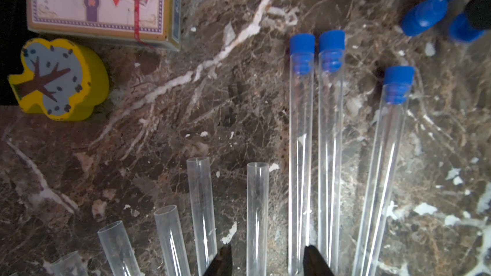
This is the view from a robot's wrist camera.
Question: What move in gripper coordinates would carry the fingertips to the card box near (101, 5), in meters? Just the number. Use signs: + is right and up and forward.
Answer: -0.097, 0.104, 0.077

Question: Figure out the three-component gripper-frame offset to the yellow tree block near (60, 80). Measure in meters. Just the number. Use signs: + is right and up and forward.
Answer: -0.132, 0.065, 0.068

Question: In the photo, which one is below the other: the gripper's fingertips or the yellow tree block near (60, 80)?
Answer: The gripper's fingertips.

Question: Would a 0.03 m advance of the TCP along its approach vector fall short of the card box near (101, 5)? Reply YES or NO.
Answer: YES.

